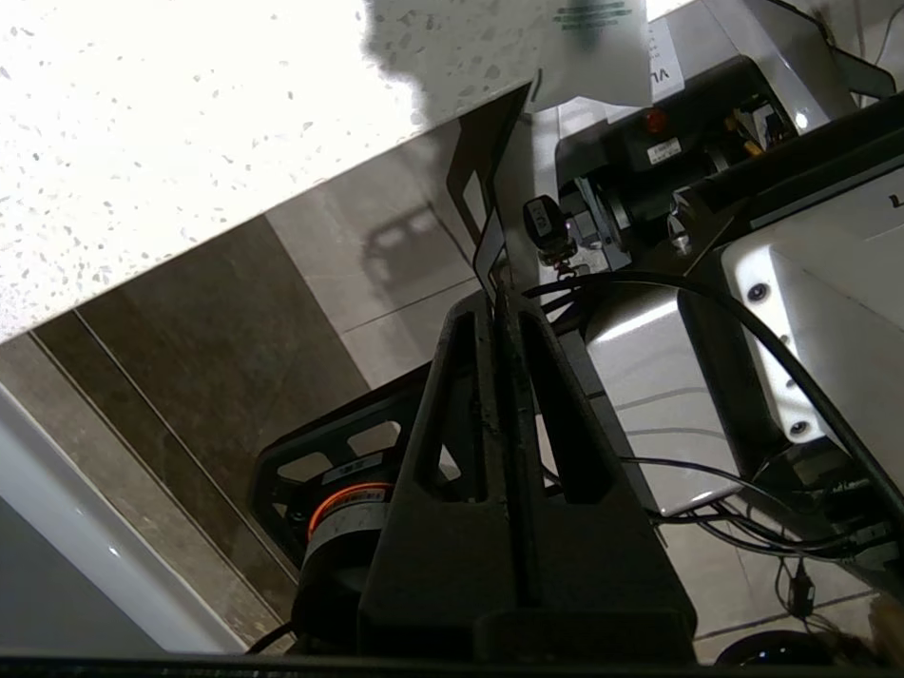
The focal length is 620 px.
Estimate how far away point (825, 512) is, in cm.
38.1
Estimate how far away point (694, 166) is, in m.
0.85
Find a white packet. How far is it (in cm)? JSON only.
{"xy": [596, 42], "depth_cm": 17.7}
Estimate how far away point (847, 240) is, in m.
0.28
